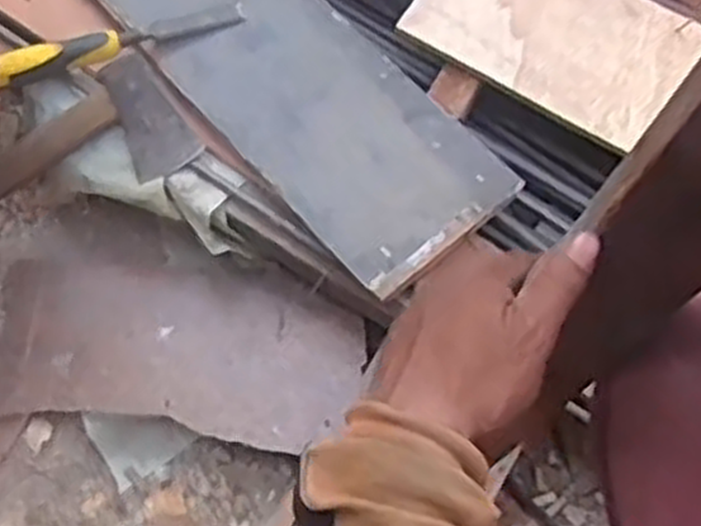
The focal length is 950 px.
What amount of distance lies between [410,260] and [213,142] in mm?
205

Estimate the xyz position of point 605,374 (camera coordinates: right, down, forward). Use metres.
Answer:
(0.137, 0.060, 0.550)

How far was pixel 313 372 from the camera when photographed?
2.697 feet

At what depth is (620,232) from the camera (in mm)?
443

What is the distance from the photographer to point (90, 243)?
90.2 cm

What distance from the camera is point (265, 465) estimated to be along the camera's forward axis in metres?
0.827

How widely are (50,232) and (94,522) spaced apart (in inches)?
11.00

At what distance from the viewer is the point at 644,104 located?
0.806 m

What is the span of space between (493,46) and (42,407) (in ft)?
1.623

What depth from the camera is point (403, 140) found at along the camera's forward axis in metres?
0.793

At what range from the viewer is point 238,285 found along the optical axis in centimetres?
86.5

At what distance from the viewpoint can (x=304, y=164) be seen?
0.791 metres

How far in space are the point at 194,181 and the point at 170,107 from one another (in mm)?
69

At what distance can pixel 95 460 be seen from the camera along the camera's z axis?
2.674 feet

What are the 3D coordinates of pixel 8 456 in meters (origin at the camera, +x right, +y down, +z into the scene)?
(-0.296, 0.168, 0.800)

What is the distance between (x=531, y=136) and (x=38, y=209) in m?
0.470

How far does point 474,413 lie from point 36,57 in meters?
0.559

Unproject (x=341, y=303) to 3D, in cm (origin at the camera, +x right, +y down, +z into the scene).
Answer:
(-0.9, 3.5, 84.0)
